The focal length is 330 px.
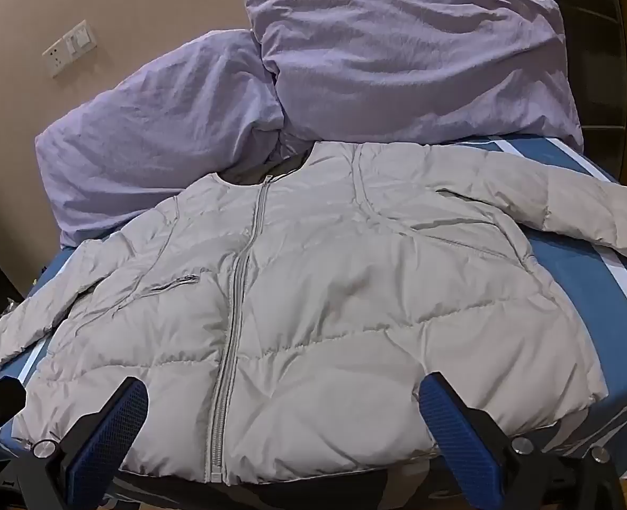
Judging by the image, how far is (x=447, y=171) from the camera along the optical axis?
37.0 centimetres

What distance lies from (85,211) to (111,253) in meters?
0.274

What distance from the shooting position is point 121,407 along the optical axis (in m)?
0.080

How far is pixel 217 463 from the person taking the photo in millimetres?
173

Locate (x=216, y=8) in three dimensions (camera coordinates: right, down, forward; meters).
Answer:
(-0.188, -0.538, 0.533)

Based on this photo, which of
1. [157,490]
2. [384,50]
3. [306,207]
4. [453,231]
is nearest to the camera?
[157,490]

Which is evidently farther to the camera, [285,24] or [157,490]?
[285,24]

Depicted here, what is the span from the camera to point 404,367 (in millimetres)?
190

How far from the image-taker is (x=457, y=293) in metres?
0.223

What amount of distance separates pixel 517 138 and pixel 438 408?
23.99 inches

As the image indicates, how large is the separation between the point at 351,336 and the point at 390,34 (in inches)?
20.13

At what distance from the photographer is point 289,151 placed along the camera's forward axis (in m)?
0.615

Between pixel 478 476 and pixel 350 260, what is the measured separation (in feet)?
0.697

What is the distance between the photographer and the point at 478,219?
0.929ft

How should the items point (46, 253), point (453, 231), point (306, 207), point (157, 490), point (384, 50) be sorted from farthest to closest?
point (46, 253), point (384, 50), point (306, 207), point (453, 231), point (157, 490)

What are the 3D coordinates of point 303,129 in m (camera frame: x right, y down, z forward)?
(-0.015, -0.233, 0.573)

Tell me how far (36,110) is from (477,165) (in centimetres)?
106.0

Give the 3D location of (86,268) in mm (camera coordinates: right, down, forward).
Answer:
(-354, 14, 422)

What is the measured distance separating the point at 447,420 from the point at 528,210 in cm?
29.5

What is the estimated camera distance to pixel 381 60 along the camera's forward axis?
47.5 centimetres

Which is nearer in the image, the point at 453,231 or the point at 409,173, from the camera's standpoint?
the point at 453,231

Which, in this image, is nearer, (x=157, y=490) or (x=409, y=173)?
(x=157, y=490)

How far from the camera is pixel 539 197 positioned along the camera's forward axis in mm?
302
